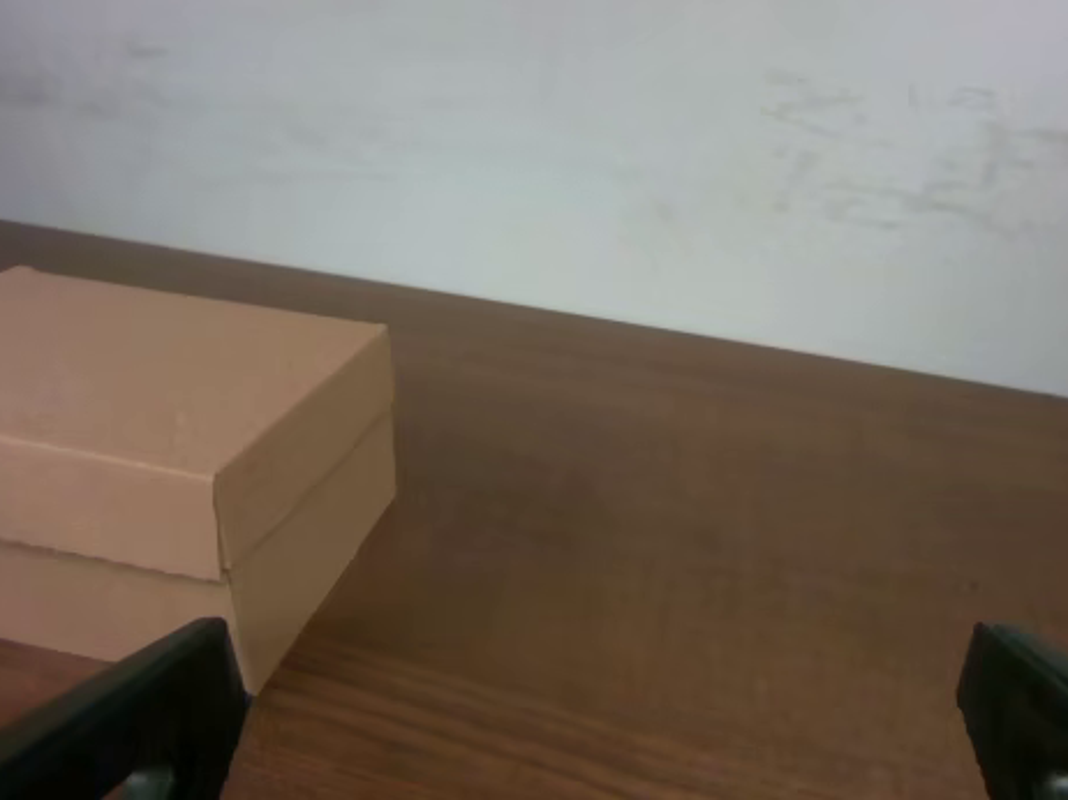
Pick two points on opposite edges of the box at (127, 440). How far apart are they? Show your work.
Real span ≈ 16.3 cm
Opposite edges: (93, 655), (152, 292)
Apparent span = √((152 - 93)² + (655 - 292)²) = 368 px
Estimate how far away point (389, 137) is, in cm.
61.8
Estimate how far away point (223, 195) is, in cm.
67.1
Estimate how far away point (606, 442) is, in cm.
47.1
